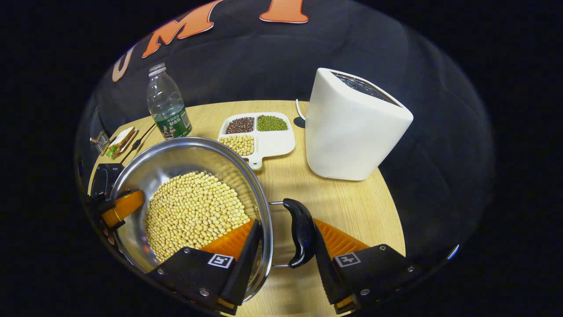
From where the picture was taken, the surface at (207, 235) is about 0.14 metres away.
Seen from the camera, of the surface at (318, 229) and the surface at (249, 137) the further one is the surface at (249, 137).
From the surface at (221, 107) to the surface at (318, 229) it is 0.47 metres.
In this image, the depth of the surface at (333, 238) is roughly 0.09 metres.
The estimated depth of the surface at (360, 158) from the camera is 0.18 metres.
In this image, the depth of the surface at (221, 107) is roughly 0.40 metres.
